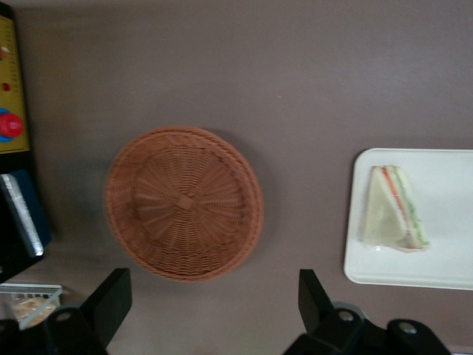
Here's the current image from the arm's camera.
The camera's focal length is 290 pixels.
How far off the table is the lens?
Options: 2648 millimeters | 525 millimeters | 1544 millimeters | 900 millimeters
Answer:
525 millimeters
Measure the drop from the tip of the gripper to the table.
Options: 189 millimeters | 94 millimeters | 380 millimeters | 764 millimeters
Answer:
380 millimeters
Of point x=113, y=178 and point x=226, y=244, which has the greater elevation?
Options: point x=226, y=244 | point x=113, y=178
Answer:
point x=113, y=178
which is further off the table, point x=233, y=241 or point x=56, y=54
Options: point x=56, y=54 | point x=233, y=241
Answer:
point x=233, y=241
